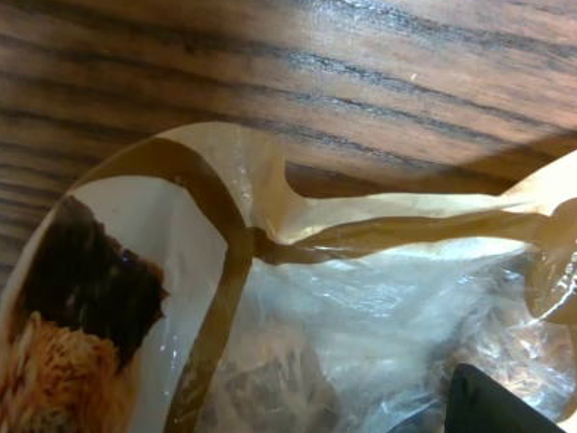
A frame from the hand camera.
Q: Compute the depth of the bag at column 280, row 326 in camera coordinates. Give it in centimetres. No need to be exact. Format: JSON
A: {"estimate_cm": 9}
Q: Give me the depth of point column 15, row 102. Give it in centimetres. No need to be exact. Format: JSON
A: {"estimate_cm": 8}
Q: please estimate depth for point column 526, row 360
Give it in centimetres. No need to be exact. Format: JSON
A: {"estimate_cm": 10}
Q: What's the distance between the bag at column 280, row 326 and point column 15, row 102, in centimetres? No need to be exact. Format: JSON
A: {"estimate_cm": 6}
